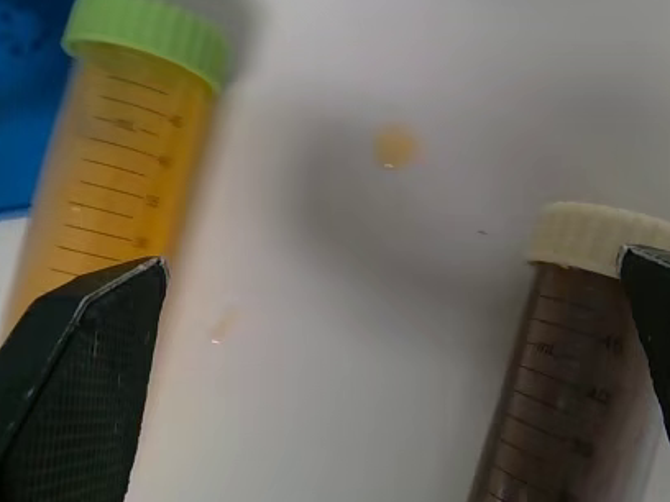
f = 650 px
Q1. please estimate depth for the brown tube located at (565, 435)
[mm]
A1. 113 millimetres

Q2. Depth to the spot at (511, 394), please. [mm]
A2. 122 millimetres

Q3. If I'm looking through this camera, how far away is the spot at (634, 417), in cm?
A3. 11.1 centimetres

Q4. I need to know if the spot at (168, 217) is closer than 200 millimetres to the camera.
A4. yes

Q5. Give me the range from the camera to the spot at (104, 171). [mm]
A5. 132 millimetres

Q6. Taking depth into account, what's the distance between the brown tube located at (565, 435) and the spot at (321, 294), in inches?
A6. 2.3 inches

